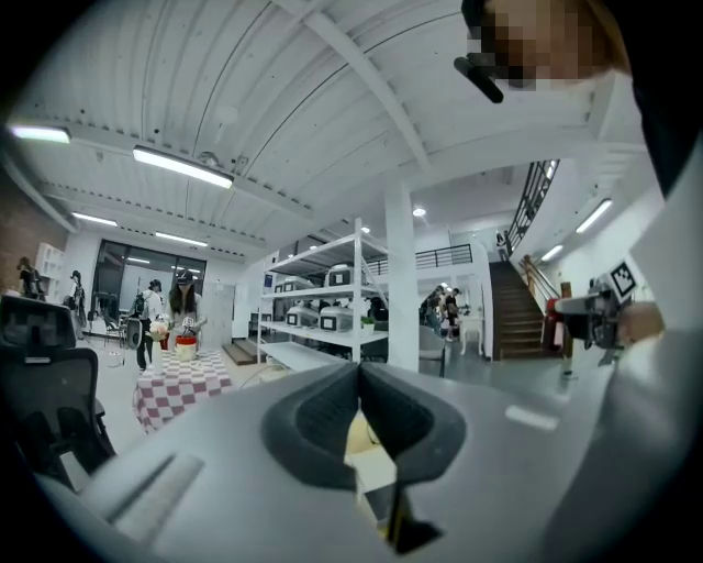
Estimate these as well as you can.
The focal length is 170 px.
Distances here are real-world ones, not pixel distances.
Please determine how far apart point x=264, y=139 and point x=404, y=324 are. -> Around 2338mm.
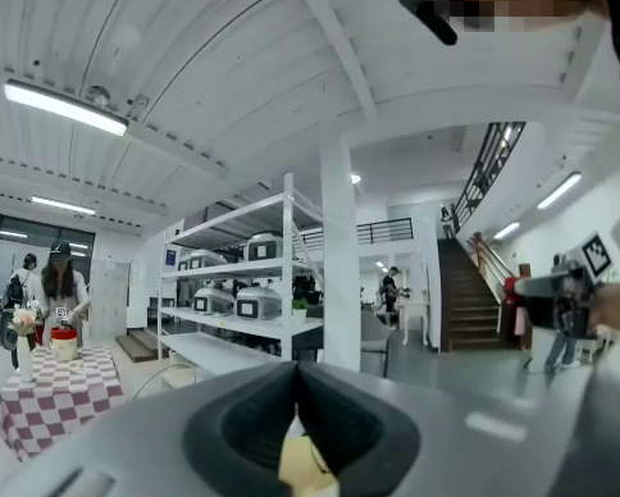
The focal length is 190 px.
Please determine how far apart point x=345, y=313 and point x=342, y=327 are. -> Around 105mm.
